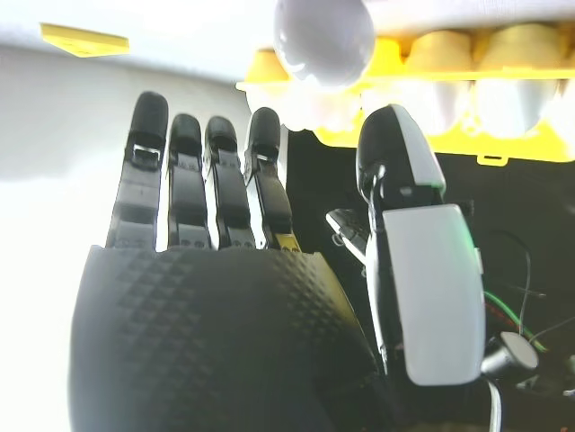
Check whether the spot at 507,24 lies at a greater depth than the spot at 331,127.
No.

Camera-to-spot at 71,13 range?
16.4 cm.

How far would I have to move to get from the spot at 71,13 to the spot at 535,31 in a straight line?
26.3 cm.

the depth at the spot at 411,100?
18.3 cm.

depth check: the spot at 181,38 vs the spot at 535,31, which is farther
The spot at 181,38.

